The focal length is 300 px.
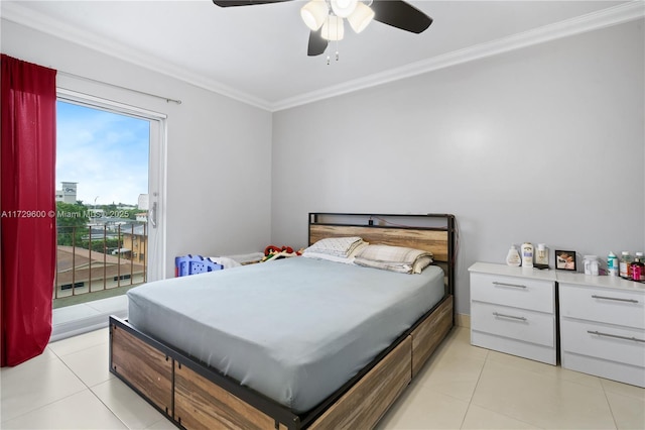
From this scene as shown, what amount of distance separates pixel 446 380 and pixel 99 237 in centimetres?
341

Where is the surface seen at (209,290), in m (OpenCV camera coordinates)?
(-0.76, 0.50, 2.01)

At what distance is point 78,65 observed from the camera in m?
2.63

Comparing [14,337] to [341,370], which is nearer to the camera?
[341,370]

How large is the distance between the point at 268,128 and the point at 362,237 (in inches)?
87.7

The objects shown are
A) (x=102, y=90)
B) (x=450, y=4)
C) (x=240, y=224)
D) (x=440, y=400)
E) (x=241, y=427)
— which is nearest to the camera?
(x=241, y=427)

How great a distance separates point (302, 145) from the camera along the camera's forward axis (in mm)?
4156

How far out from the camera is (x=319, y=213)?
3.93 m

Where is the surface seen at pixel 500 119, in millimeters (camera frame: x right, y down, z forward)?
(1631, -873, 2752)

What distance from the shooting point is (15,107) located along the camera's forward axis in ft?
7.41

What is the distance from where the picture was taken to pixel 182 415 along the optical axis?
152cm

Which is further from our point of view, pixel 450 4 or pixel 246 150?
pixel 246 150

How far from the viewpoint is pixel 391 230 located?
326 cm

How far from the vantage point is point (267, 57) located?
3.04m

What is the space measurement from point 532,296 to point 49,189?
3.91 m

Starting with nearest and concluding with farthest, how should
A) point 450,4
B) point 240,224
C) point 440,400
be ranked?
point 440,400
point 450,4
point 240,224

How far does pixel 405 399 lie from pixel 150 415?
146 centimetres

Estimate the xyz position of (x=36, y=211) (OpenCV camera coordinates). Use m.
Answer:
(-2.24, -0.03, 2.35)

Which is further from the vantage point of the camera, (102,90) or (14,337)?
(102,90)

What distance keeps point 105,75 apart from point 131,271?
2.05 meters

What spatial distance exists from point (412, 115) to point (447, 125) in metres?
0.40

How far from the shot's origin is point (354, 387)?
1345 millimetres

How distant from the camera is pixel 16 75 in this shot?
2260mm
